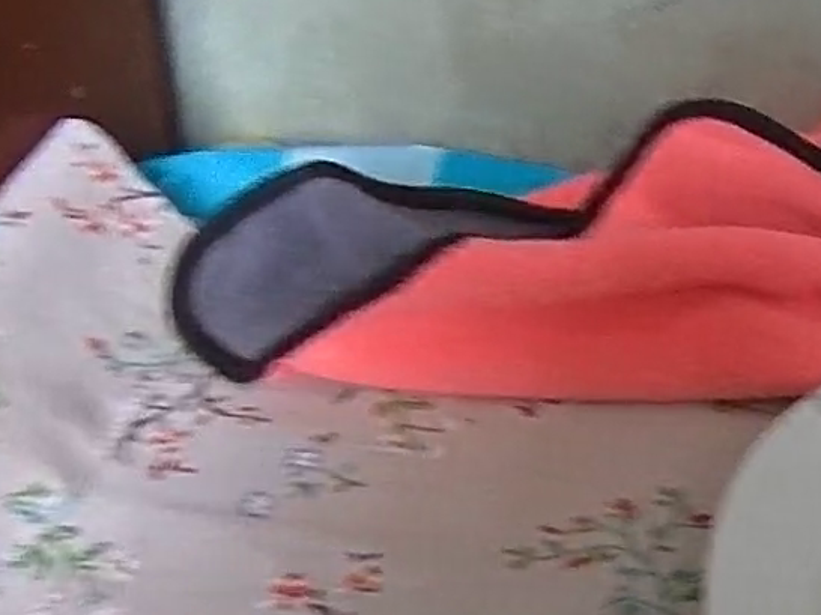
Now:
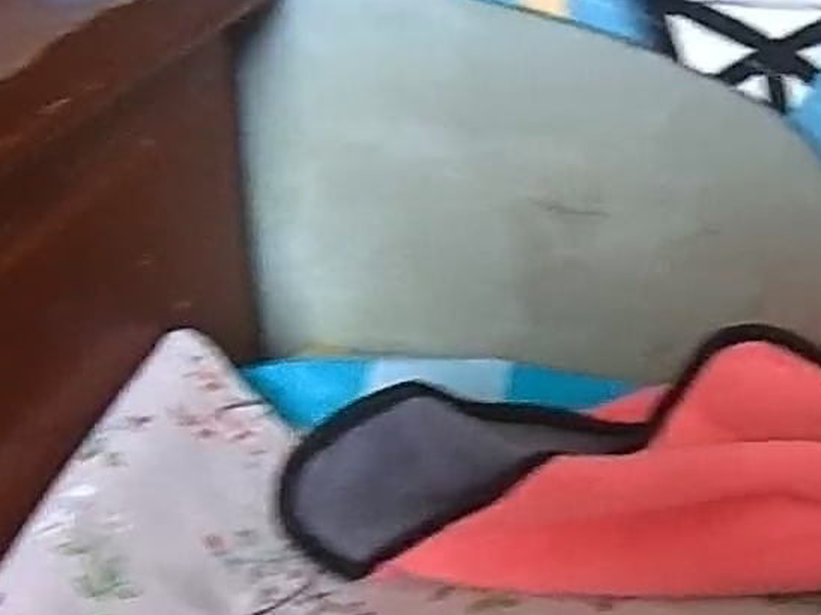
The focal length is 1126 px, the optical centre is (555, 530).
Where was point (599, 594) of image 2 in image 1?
[520, 397]
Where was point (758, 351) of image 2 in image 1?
[712, 128]
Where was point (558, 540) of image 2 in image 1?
[476, 335]
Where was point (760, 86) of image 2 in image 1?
out of view
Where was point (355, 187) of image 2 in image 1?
out of view
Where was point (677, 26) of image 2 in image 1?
out of view
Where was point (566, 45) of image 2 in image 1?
out of view
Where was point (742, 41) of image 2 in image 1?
out of view
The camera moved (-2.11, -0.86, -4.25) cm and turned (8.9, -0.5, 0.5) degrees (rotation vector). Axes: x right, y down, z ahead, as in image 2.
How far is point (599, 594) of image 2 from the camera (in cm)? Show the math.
In image 1: (520, 397)
Lens distortion: small
Corrected for the turn = (520, 397) rotated by (-8.9, 0.5, -0.5) degrees = (530, 573)
Shift in x = 530 - 599 = -69 px
Pixels from centre = 530 - 555 = -25 px
Depth = (focal length × move right - pixels from centre × move ahead) / shift = (1126 × (-2.11) - (-25) × (-4.25)) / (-69) = (-2375.86 - 106.25) / (-69) = -2482.11 / (-69) = 36.0 cm
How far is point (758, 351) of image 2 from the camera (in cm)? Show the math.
In image 1: (712, 128)
Lens distortion: too large to triangulate
Depth by eye ≈ 38.3 cm
